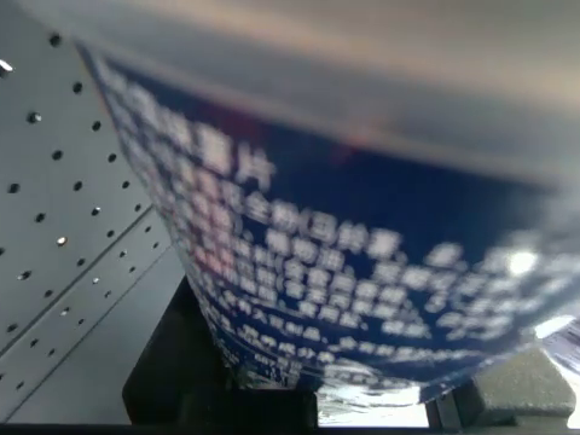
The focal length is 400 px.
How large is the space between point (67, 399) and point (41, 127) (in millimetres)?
198

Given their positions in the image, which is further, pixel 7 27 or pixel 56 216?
pixel 56 216

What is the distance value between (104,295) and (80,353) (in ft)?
0.146

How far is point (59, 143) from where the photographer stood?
0.190 metres

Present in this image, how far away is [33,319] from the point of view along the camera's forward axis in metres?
0.226

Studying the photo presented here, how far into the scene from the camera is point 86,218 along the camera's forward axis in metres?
0.226

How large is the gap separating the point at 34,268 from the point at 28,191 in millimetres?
47

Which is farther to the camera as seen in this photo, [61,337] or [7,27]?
[61,337]

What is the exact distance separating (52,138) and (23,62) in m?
0.037

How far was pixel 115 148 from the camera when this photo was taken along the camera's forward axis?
0.725 ft

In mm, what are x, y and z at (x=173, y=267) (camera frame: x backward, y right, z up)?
(-320, -94, -41)

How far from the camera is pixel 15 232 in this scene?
0.190 m

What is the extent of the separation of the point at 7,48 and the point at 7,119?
28 millimetres

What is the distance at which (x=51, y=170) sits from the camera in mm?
193

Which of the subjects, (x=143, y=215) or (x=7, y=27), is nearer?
(x=7, y=27)

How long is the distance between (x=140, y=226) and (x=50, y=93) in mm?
117

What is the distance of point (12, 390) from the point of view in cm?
24.0

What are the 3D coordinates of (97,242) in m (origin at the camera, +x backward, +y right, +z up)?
(-0.242, -0.118, -0.015)

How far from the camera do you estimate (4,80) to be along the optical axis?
0.507 ft

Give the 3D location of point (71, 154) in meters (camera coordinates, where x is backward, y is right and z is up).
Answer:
(-0.198, -0.109, 0.032)

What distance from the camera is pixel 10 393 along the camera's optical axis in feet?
0.783
